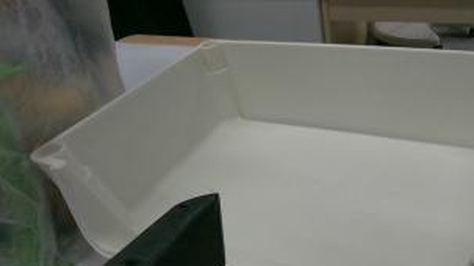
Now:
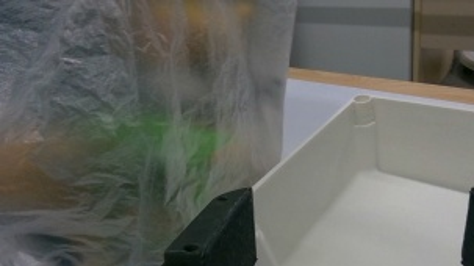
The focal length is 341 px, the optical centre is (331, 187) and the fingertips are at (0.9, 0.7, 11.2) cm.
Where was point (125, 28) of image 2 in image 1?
out of view
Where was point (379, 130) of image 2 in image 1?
[234, 76]
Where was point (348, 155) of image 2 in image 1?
[204, 103]
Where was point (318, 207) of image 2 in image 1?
[173, 154]
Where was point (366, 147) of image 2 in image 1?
[225, 96]
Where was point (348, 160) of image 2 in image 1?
[204, 108]
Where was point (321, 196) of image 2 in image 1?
[175, 143]
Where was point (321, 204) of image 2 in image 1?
[177, 151]
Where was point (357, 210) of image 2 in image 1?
[221, 155]
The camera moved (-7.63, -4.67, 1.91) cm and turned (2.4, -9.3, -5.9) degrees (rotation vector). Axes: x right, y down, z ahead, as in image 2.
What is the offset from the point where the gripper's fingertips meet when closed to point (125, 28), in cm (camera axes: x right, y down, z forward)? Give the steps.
Match in image 1: out of view, so can't triangulate
Estimated depth ≈ 15.8 cm
Right of the camera = (x − centre x) × depth / focal length = (125 − 331) × 15.8 / 341 = -9.5 cm
Down from the camera = (y − centre y) × depth / focal length = (28 − 187) × 15.8 / 341 = -7.4 cm
Offset = (right, down, depth) − fingertips = (-9.5, -7.4, 15.8) − (0.9, 0.7, 11.2) = (-10.4, -8.1, 4.6) cm
Between the fingers? no
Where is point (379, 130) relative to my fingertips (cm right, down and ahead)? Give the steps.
Match in image 1: (234, 76)
Lens distortion: small
Corrected for the turn = (234, 76) rotated by (-2.4, 9.3, 5.9) degrees = (303, 88)
Shift in x = 303 − 379 = -76 px
Pixels from centre = 303 − 331 = -28 px
Depth = (focal length × move right − pixels from centre × move ahead) / shift = (341 × (-7.63) − (-28) × 1.91) / (-76) = (-2601.83 − (-53.48)) / (-76) = -2548.35 / (-76) = 33.5 cm
Right of the camera = (x − centre x) × depth / focal length = (379 − 331) × 33.5 / 341 = 4.7 cm
Down from the camera = (y − centre y) × depth / focal length = (130 − 187) × 33.5 / 341 = -5.6 cm
Offset = (right, down, depth) − fingertips = (4.7, -5.6, 33.5) − (0.9, 0.7, 11.2) = (3.8, -6.3, 22.3) cm
Between the fingers? no
